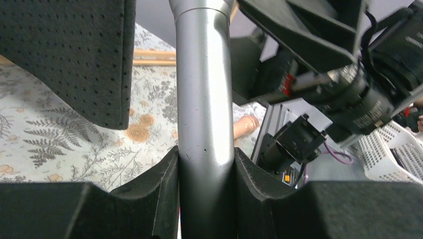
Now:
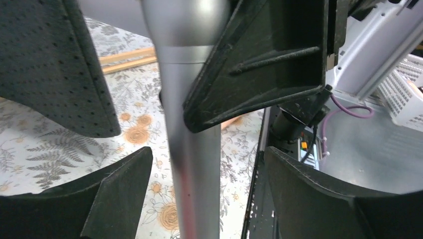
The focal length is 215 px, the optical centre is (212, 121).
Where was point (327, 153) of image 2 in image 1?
hidden
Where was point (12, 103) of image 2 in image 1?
[19, 70]
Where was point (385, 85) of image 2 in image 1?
[364, 140]
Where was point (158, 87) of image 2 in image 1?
[165, 91]
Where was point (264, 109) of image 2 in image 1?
[257, 136]
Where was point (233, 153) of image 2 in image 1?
hidden
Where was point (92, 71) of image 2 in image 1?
[124, 66]
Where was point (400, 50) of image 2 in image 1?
hidden
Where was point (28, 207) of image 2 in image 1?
on the gripper
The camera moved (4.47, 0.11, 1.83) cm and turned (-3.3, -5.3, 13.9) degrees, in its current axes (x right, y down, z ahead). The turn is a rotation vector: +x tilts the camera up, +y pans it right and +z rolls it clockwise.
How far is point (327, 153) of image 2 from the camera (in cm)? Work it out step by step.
Match in image 1: hidden, so can't triangulate
Depth by eye ≈ 47.8 cm
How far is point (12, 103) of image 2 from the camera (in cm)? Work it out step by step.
Match in image 1: (19, 70)
Lens distortion: small
Corrected for the turn = (19, 70) rotated by (3.3, 5.3, -13.9) degrees = (43, 104)
Disparity in x = 43 − 12 = 31 px
Pixels from centre = 43 − 212 = -169 px
Depth = (focal length × move right − pixels from centre × move ahead) ÷ disparity = (215 × 4.47 − (-169) × 1.83) ÷ 31 = (961.05 − (-309.27)) ÷ 31 = 1270.32 ÷ 31 = 41.0 cm
